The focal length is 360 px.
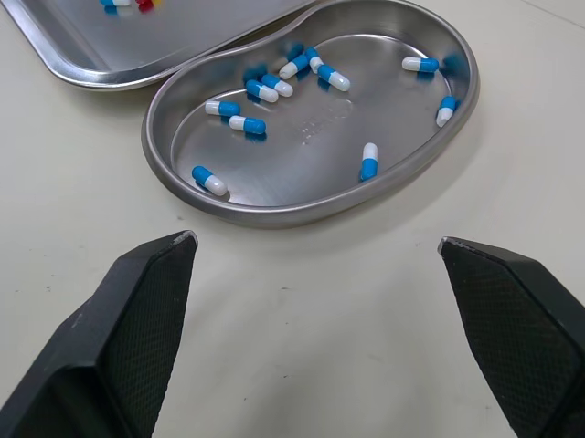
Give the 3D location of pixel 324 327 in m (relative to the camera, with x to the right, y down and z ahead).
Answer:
(0.012, 0.042, 0.139)

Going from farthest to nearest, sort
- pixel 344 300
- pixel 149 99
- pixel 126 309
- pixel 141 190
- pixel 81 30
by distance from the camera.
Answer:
pixel 81 30
pixel 149 99
pixel 141 190
pixel 344 300
pixel 126 309

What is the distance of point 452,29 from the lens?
19.4 centimetres

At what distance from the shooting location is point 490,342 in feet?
0.259

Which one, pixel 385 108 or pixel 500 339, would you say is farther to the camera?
pixel 385 108

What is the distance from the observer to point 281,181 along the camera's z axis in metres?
0.176

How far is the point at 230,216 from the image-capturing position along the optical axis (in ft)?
0.473

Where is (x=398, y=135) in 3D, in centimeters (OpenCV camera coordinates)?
(5.5, -4.5, 18.8)

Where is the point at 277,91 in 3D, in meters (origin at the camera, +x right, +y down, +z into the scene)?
(-0.010, -0.073, 0.201)

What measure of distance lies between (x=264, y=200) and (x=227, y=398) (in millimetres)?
86

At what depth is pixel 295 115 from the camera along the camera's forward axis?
19.7 cm

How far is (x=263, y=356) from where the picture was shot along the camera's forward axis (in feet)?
0.441

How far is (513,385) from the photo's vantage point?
7.1cm

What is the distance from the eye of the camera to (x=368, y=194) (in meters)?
0.147

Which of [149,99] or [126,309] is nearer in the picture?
[126,309]

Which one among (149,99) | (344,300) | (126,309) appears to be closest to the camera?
(126,309)

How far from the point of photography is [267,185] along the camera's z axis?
174mm

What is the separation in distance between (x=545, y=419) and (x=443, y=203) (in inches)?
4.54

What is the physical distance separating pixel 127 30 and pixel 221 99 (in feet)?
0.341

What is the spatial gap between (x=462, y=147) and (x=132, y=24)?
0.231 metres

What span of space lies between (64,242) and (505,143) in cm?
22.2

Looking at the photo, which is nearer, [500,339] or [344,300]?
[500,339]

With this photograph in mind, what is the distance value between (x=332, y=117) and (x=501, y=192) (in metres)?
0.093
